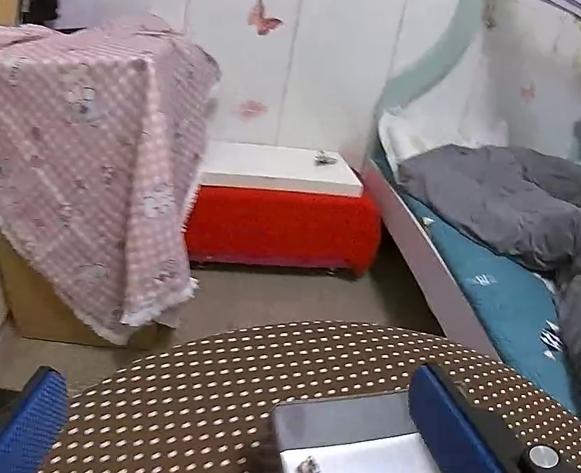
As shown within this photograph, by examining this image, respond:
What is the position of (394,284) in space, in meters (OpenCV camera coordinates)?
(0.420, 0.190, 1.700)

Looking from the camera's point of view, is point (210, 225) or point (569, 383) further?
point (210, 225)

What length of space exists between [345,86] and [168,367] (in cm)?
147.5

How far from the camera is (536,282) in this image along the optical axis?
109.3cm

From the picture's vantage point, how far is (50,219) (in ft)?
2.91

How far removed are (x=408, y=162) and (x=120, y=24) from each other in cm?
106.1

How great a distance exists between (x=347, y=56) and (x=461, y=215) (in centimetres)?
73.3

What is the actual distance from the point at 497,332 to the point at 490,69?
1.23 meters

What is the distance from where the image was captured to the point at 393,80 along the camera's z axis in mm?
1607

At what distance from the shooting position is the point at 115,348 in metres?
1.16

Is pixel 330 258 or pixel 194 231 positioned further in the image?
pixel 330 258

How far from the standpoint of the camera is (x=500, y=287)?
1.04m

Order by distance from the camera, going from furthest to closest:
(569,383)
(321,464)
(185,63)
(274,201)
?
(274,201)
(185,63)
(569,383)
(321,464)

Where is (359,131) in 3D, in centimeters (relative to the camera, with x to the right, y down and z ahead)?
(28.4, -42.0, 170.7)

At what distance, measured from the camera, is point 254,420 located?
0.30m

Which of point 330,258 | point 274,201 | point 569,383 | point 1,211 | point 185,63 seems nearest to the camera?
point 569,383

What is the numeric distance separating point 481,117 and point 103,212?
158.0cm

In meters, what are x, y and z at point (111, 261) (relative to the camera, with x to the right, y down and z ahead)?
(-0.411, 0.056, 0.944)

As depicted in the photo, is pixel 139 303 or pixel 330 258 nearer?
pixel 139 303

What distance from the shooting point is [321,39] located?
1487 mm

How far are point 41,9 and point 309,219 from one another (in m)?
1.12

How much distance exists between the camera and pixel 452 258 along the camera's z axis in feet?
3.72

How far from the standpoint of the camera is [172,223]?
900 millimetres
